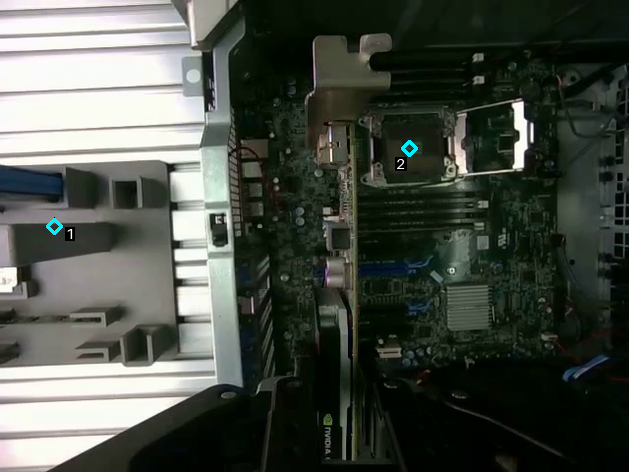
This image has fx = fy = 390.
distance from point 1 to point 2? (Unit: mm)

316

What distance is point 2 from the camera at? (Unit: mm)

374

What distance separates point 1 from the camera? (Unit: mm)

305

